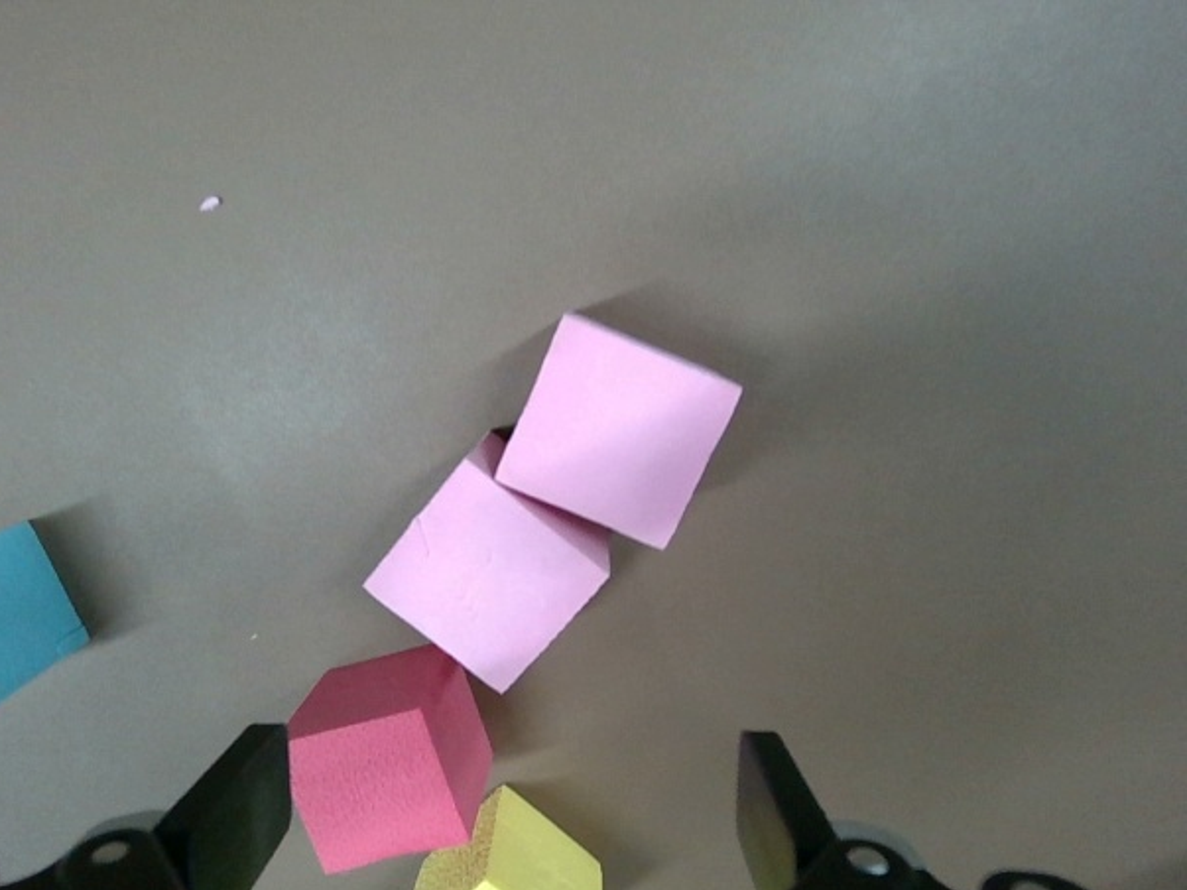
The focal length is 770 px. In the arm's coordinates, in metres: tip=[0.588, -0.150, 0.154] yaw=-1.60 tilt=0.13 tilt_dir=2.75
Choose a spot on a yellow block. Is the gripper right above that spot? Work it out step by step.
Yellow block: pixel (520, 885)
Going straight down, the gripper lands at: (545, 602)
Gap right in the picture ~ -0.013 m
Gap up in the picture ~ -0.126 m
Picture right, in the arm's axes = (cos(yaw), sin(yaw)) = (cos(-1.60), sin(-1.60)) = (-0.029, -1.000)
Picture up, in the arm's axes = (-sin(yaw), cos(yaw)) = (1.000, -0.029)
Move = gap right * picture right + gap up * picture up = -0.013 * (-0.029, -1.000) + (-0.126) * (1.000, -0.029) = (-0.126, 0.017) m
New position = tip + move = (0.588, -0.150) + (-0.126, 0.017) = (0.462, -0.133) m
Length of the move = sqrt((-0.126)**2 + 0.017**2) = 0.127 m
Lined up (within 0.02 m)? 0.127 >= 0.02, so no
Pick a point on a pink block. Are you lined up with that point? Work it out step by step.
Pink block: pixel (388, 737)
Going straight down, the gripper lands at: (545, 602)
Gap right in the picture ~ -0.058 m
Gap up in the picture ~ -0.054 m
Picture right, in the arm's axes = (cos(yaw), sin(yaw)) = (cos(-1.60), sin(-1.60)) = (-0.029, -1.000)
Picture up, in the arm's axes = (-sin(yaw), cos(yaw)) = (1.000, -0.029)
Move = gap right * picture right + gap up * picture up = -0.058 * (-0.029, -1.000) + (-0.054) * (1.000, -0.029) = (-0.052, 0.060) m
New position = tip + move = (0.588, -0.150) + (-0.052, 0.060) = (0.536, -0.090) m
Length of the move = sqrt((-0.052)**2 + 0.060**2) = 0.079 m
Lined up (within 0.02 m)? 0.079 >= 0.02, so no
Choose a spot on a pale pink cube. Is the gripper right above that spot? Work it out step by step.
Pale pink cube: pixel (624, 422)
Going straight down, the gripper lands at: (545, 602)
Gap right in the picture ~ 0.027 m
Gap up in the picture ~ 0.062 m
Picture right, in the arm's axes = (cos(yaw), sin(yaw)) = (cos(-1.60), sin(-1.60)) = (-0.029, -1.000)
Picture up, in the arm's axes = (-sin(yaw), cos(yaw)) = (1.000, -0.029)
Move = gap right * picture right + gap up * picture up = 0.027 * (-0.029, -1.000) + 0.062 * (1.000, -0.029) = (0.061, -0.029) m
New position = tip + move = (0.588, -0.150) + (0.061, -0.029) = (0.649, -0.179) m
Length of the move = sqrt(0.061**2 + (-0.029)**2) = 0.068 m
Lined up (within 0.02 m)? 0.068 >= 0.02, so no
